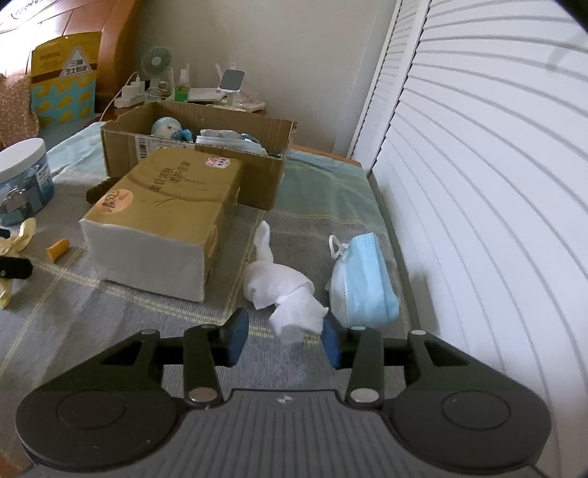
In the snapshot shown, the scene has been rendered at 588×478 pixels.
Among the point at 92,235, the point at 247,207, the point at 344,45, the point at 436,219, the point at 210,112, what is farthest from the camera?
the point at 344,45

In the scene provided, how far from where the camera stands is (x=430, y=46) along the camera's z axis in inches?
10.94

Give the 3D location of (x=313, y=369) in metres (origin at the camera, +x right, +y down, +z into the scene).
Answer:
(0.018, 0.078, 0.172)

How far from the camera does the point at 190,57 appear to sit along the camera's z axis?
0.764 meters

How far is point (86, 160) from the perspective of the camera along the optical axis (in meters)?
0.313

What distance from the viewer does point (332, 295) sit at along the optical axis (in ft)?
0.666

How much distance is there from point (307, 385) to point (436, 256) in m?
0.166

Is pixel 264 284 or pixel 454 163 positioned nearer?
pixel 264 284

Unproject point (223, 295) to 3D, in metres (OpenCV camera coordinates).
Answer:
(-0.047, 0.032, 0.202)

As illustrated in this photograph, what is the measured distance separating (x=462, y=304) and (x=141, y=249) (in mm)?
233

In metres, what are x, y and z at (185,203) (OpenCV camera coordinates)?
(-0.070, -0.034, 0.179)

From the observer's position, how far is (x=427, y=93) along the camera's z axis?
291 mm

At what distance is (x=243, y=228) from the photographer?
0.264 m

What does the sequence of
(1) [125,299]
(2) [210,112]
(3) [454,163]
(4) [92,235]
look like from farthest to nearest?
1. (2) [210,112]
2. (3) [454,163]
3. (1) [125,299]
4. (4) [92,235]

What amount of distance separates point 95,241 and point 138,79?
0.856 meters

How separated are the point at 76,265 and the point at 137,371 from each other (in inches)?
7.58

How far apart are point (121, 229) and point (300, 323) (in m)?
0.127

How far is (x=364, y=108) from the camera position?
0.805m

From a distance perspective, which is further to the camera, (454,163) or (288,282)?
(454,163)

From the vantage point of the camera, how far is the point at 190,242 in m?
0.156

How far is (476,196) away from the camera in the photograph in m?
0.183

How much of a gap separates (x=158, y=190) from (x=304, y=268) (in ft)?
0.444
